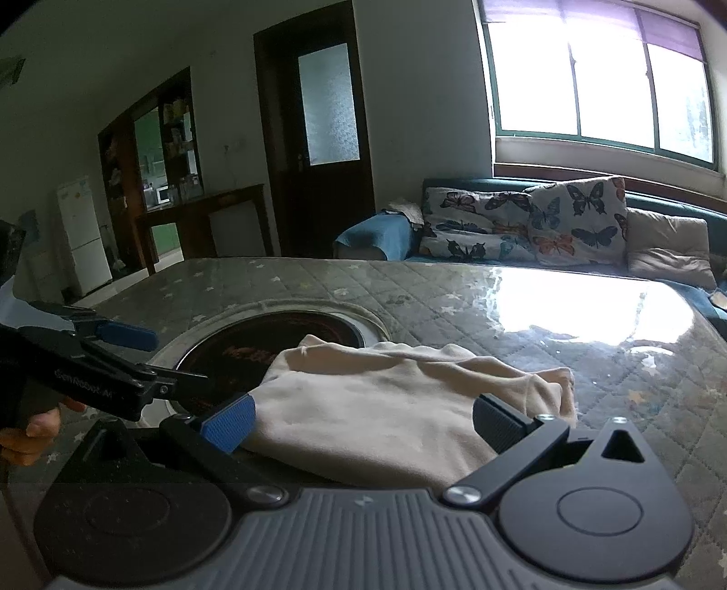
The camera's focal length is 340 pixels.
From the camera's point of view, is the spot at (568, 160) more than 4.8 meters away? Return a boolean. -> false
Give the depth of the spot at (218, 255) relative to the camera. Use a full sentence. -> The spot at (218, 255) lies at roughly 3.10 meters from the camera.
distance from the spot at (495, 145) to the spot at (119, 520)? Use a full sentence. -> The spot at (495, 145) and the spot at (119, 520) sit about 2.78 meters from each other.
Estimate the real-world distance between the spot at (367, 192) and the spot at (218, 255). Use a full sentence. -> The direct distance between the spot at (367, 192) and the spot at (218, 255) works out to 1.73 meters.
